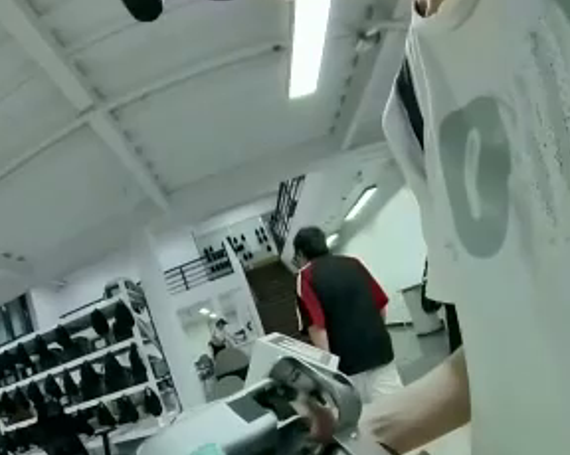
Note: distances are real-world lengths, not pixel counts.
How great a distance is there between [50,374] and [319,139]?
3909 millimetres

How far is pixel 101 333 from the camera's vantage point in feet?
7.499

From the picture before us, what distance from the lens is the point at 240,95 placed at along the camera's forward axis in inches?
100.92

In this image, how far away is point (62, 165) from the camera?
213.8cm

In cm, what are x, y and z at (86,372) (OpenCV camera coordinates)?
(-182.7, 125.8, 211.8)

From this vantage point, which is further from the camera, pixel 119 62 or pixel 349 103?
pixel 349 103

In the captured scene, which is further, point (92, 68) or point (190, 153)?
point (190, 153)

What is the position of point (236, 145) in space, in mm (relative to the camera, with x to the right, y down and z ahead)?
(-473, -859, 3195)

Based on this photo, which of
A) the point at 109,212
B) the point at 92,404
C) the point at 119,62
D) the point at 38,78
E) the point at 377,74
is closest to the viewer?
the point at 38,78

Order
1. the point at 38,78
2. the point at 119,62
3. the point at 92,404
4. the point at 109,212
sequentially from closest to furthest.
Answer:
the point at 38,78
the point at 119,62
the point at 92,404
the point at 109,212

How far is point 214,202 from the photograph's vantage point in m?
3.375

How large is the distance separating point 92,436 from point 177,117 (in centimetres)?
300.9

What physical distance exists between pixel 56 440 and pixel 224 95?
10.475 ft

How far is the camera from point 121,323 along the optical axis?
237.7cm

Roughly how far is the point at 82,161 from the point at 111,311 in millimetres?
1380

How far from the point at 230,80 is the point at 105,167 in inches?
50.66

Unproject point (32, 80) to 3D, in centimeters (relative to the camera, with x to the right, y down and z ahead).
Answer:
(-139.4, -102.1, 144.0)

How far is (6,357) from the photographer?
2.041 m

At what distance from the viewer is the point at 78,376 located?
2.140 m

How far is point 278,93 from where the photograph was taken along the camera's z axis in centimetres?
274.8

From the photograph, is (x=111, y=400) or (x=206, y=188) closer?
(x=111, y=400)

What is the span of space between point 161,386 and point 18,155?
2341 mm

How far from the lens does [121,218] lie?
3244 millimetres
